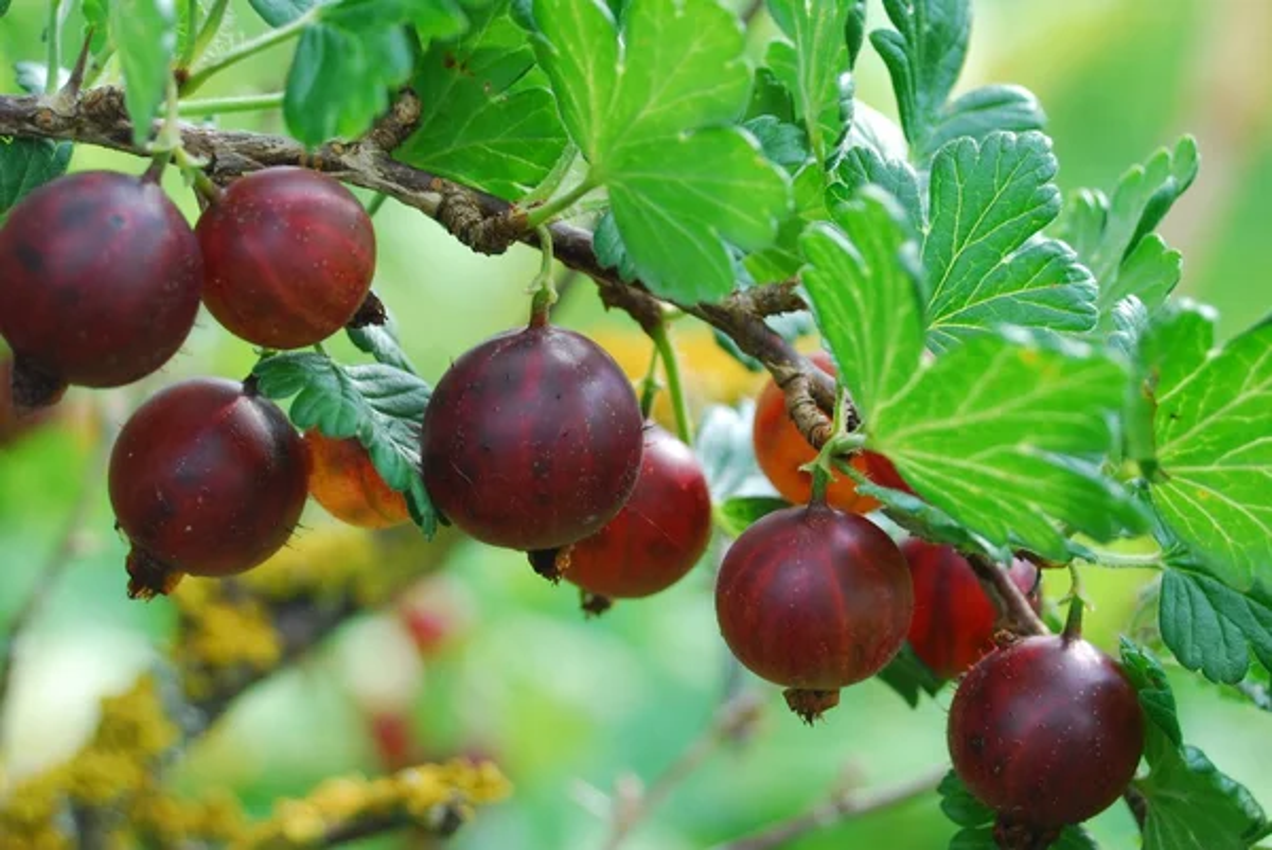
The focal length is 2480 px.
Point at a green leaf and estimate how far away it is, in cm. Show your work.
Location: (1014, 439)
Opposite edges: (895, 399), (1143, 516)
Apparent size = √((1143 − 895)² + (516 − 399)²) = 274 px
Physical size ≈ 2.0 cm
Distance = focal length × physical size / apparent size = 2480 × 2.0 / 274 = 18.1 cm
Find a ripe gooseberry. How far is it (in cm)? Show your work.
Location: (533, 439)
Opposite edges: (458, 526), (605, 352)
Apparent size = √((605 − 458)² + (526 − 352)²) = 228 px
Physical size ≈ 1.8 cm
Distance = focal length × physical size / apparent size = 2480 × 1.8 / 228 = 19.6 cm
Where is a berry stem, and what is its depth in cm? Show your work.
Location: (673, 380)
Opposite edges: (658, 323), (690, 444)
Apparent size = √((690 − 658)² + (444 − 323)²) = 125 px
Physical size ≈ 1.2 cm
Distance = focal length × physical size / apparent size = 2480 × 1.2 / 125 = 23.8 cm
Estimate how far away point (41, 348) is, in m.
0.18
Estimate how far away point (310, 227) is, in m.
0.19
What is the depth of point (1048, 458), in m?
0.18
